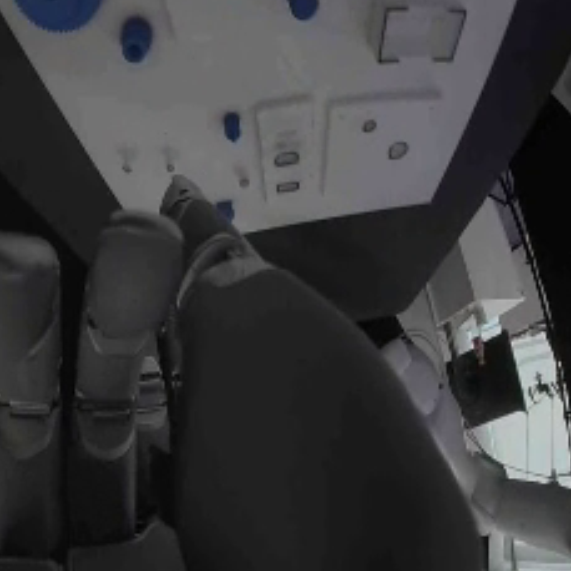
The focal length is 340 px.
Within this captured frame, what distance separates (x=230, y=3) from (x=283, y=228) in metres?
0.267

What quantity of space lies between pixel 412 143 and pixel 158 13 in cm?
26.2

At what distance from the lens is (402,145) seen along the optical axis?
0.334m

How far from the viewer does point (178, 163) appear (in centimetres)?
30.9

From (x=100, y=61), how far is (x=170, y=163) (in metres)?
0.111

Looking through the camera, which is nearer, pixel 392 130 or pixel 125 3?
pixel 125 3

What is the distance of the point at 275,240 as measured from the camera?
0.460 meters

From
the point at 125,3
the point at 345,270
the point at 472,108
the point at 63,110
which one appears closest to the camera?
the point at 125,3

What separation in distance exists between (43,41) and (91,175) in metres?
0.131

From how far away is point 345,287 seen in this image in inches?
24.71

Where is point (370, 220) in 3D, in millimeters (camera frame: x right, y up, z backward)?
(117, 71, -457)

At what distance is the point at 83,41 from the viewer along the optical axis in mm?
187

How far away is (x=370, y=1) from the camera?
21.3cm

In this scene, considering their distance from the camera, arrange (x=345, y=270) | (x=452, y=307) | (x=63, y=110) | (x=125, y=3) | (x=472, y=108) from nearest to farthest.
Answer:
(x=125, y=3) < (x=63, y=110) < (x=472, y=108) < (x=345, y=270) < (x=452, y=307)

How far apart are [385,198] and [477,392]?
5.285 feet

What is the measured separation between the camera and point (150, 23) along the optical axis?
0.195 metres

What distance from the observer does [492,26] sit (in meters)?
0.230

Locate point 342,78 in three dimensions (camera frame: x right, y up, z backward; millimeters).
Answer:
(51, 140, -266)

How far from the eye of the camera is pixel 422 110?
29.9 centimetres

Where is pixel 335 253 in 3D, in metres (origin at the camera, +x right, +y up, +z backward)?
(0.076, 0.040, -0.515)

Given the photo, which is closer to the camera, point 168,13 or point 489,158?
point 168,13

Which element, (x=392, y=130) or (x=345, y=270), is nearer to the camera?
(x=392, y=130)

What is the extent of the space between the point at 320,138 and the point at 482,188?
0.878ft
